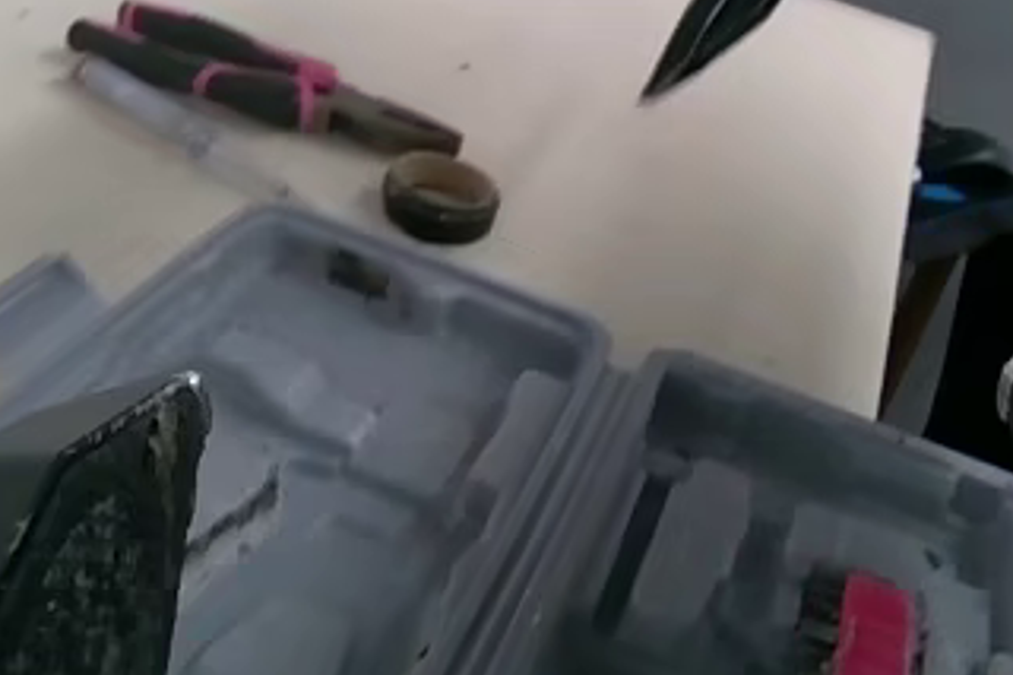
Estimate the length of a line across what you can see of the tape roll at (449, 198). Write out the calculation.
Physical size: about 3.8 cm
Opposite edges: (384, 198), (498, 198)
Size in pixels = 498 - 384 = 114 px
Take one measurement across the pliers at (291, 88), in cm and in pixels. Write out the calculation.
Physical size: about 15.0 cm
Opposite edges: (82, 19), (461, 145)
Size in pixels = sqrt((461 - 82)^2 + (145 - 19)^2) = 399 px
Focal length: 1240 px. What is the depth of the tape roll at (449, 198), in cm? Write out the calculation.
Distance from the camera = focal length * physical size / size in pixels = 1240 * 3.8 / 114 = 41.3 cm
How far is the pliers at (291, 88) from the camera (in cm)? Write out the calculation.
Distance from the camera = focal length * physical size / size in pixels = 1240 * 15.0 / 399 = 46.6 cm
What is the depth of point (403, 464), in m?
0.293
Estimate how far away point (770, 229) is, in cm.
45.7
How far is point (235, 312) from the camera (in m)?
0.328
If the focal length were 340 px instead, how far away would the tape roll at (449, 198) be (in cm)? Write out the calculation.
Distance from the camera = focal length * physical size / size in pixels = 340 * 3.8 / 114 = 11.3 cm
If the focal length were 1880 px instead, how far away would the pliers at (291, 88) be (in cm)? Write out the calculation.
Distance from the camera = focal length * physical size / size in pixels = 1880 * 15.0 / 399 = 70.7 cm
